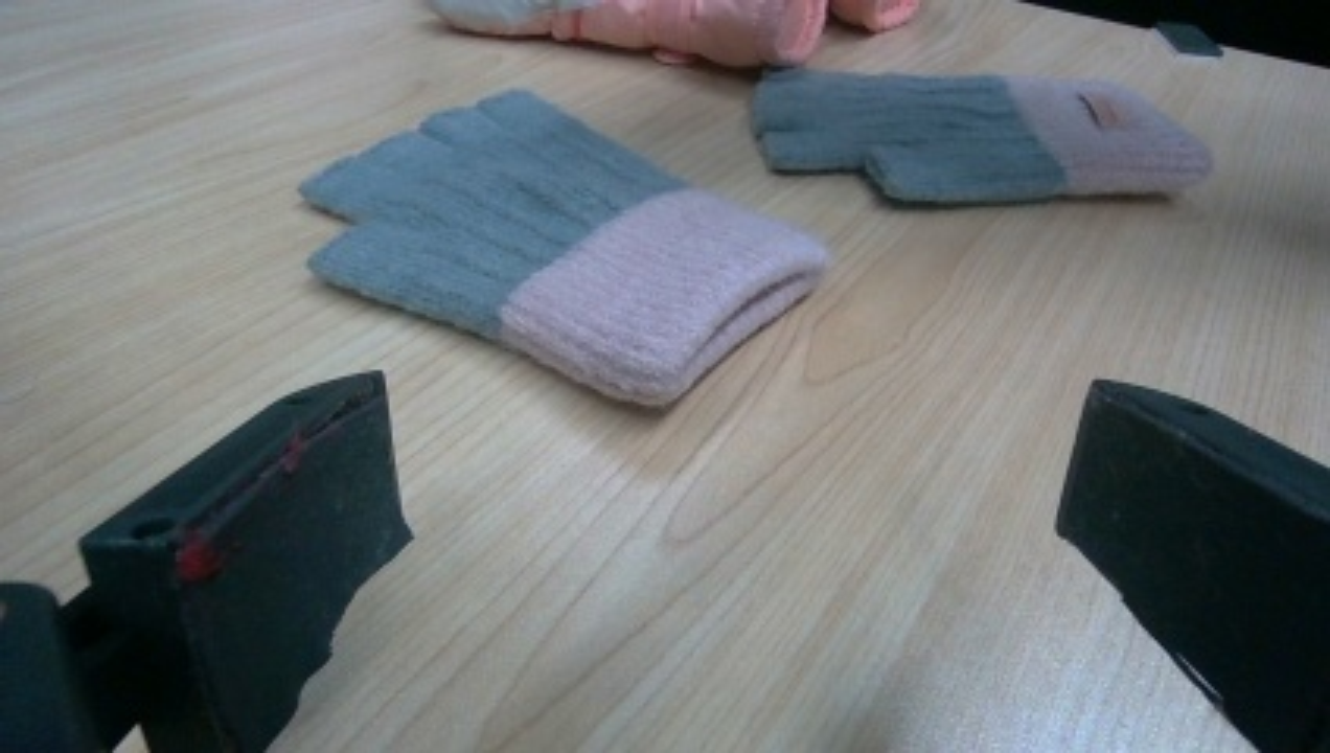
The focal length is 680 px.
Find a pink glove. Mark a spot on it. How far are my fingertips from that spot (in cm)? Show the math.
Where the fingertips would meet: pixel (723, 422), depth ≈ 11.4 cm
Pink glove: pixel (741, 32), depth ≈ 28.7 cm
Forward = object depth − fingertip depth = 28.7 − 11.4 = 17.3 cm
Right of the fingertips ≈ 2.3 cm
Down from the fingertips ≈ -15.3 cm
Distance = √(forward² + right² + down²) = √(17.3² + 2.3² + (-15.3)²) = 23.2 cm
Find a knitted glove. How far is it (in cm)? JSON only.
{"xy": [528, 236], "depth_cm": 19.8}
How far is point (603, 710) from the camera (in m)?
0.12
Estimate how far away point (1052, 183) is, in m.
0.23
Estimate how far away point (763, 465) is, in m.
0.15
